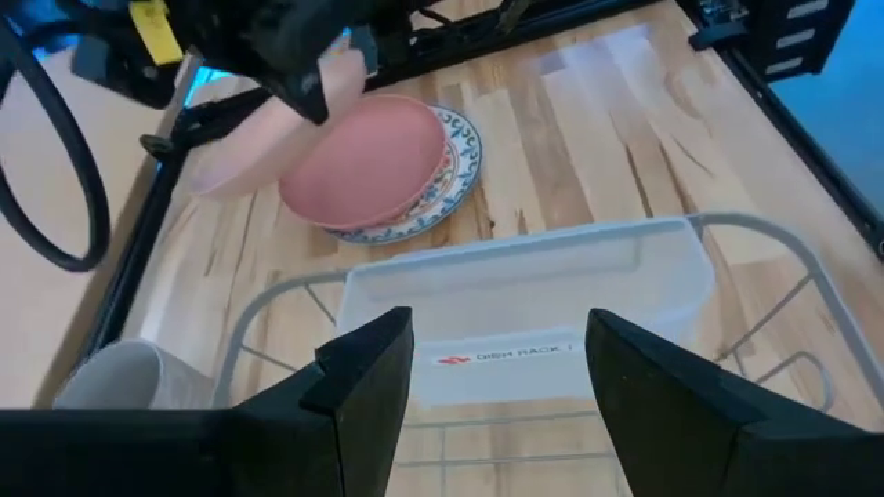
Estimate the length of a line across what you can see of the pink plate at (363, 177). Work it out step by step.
Physical size ≈ 19.7 cm
Opposite edges: (314, 223), (428, 109)
Apparent size = √((428 − 314)² + (223 − 109)²) = 161 px
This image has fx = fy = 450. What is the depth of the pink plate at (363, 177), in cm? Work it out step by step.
Distance = focal length × physical size ÷ apparent size = 450 × 19.7 ÷ 161 = 55.1 cm
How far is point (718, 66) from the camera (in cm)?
47.8
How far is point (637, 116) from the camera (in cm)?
47.4
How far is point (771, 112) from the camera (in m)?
0.428
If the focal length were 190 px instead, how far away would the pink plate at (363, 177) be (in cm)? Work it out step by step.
Distance = focal length × physical size ÷ apparent size = 190 × 19.7 ÷ 161 = 23.2 cm
